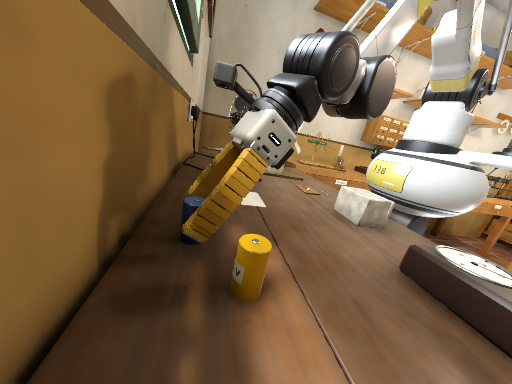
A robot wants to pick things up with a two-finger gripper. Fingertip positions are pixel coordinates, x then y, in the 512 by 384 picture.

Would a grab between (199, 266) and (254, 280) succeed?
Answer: No

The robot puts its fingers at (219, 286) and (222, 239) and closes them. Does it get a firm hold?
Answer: No

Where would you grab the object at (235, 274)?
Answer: [[224, 260], [276, 273]]

